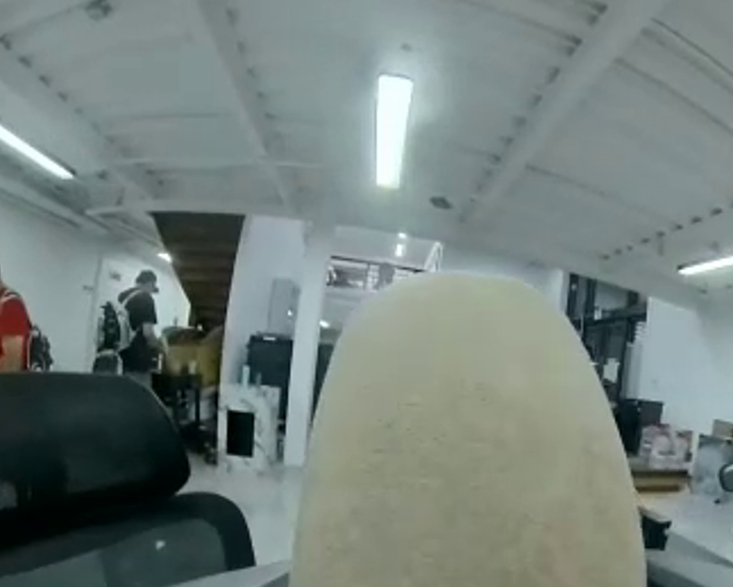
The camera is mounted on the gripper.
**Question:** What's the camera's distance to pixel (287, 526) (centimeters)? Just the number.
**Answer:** 206

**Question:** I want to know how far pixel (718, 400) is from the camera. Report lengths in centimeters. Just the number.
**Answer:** 295

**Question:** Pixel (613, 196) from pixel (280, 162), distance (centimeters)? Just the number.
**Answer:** 286

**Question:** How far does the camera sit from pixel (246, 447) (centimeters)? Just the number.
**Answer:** 306

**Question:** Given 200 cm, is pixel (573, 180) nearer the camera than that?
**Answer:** No

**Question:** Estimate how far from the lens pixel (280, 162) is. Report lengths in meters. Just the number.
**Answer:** 3.04

